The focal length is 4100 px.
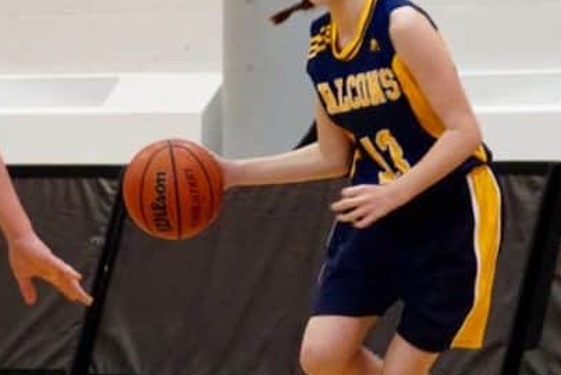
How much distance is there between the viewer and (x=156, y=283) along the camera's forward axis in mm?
16622

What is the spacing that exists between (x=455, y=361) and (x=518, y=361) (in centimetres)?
28

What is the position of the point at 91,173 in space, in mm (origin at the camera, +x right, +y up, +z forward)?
(-788, 58, 17083)

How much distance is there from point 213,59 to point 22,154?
1225mm

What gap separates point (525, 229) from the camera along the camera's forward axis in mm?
15550

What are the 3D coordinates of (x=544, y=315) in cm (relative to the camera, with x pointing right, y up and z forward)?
(99, -48, 1534)

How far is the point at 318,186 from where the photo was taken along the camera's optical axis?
16330mm

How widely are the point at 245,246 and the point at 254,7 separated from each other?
2.96 metres

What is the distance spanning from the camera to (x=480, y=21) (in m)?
19.8

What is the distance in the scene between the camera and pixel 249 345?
52.7ft

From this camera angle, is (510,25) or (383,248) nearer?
(383,248)

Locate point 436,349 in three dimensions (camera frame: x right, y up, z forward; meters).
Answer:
(0.39, -0.41, 10.37)

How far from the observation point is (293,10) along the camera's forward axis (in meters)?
10.8

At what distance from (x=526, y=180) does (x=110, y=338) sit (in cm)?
193

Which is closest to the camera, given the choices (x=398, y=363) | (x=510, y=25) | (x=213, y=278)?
(x=398, y=363)

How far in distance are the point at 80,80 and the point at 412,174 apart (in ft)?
36.9

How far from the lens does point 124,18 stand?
69.5 feet

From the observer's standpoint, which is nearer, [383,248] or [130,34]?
[383,248]

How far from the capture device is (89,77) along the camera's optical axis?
2116cm

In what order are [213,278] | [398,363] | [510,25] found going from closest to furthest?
[398,363]
[213,278]
[510,25]

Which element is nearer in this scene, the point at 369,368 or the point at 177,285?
the point at 369,368

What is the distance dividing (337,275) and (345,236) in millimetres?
111

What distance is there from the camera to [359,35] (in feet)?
34.3
